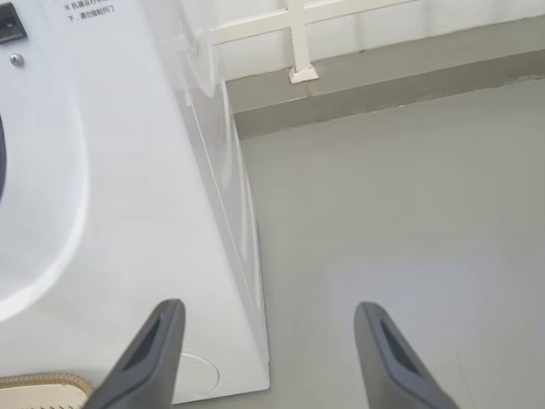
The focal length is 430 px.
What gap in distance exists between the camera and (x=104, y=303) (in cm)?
37.1

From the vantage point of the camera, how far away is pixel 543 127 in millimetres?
784

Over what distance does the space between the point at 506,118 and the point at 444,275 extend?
427 millimetres

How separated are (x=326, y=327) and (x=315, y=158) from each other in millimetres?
413

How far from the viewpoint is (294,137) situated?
37.86 inches

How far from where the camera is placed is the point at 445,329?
19.72 inches

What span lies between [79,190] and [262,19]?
727 mm

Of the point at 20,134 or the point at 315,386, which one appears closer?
the point at 20,134

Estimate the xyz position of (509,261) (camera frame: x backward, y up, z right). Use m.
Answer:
(-0.562, -0.075, 0.309)

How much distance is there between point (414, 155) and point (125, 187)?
24.29 inches

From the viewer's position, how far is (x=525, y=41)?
0.946m

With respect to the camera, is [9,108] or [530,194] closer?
[9,108]

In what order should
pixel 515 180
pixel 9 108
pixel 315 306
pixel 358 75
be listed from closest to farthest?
pixel 9 108
pixel 315 306
pixel 515 180
pixel 358 75

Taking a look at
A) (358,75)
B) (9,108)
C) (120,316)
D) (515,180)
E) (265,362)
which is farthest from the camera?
(358,75)

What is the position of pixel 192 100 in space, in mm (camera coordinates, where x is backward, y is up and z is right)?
(-316, 75, -58)

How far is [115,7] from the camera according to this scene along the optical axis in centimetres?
24.3

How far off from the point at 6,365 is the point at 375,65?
917 millimetres

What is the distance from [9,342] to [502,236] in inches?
24.21

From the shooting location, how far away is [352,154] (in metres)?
0.848

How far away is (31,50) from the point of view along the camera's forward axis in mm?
266

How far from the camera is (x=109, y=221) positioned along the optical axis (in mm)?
323

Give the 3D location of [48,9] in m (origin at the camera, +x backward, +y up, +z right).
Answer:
(-0.240, 0.109, -0.125)

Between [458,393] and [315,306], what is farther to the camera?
[315,306]
